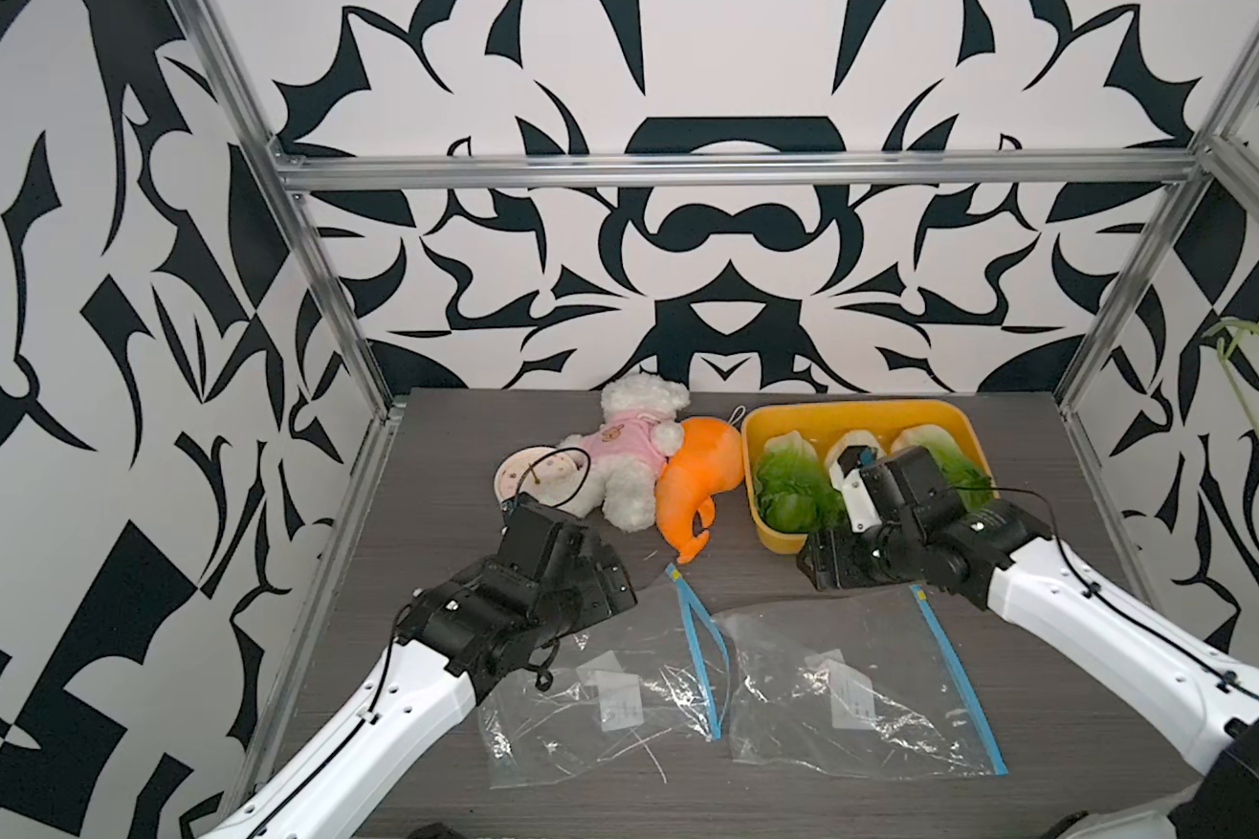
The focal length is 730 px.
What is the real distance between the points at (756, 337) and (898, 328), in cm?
23.3
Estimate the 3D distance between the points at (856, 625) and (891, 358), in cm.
49.1
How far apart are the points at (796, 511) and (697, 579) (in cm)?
17.0
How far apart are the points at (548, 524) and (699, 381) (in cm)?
72.0
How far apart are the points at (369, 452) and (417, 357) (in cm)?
17.9
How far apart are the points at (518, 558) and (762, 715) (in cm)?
36.1
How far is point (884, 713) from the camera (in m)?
0.88
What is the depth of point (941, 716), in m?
0.89
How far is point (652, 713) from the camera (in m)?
0.87
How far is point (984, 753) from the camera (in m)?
0.84
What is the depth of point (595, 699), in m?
0.90
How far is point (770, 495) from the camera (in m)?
0.99
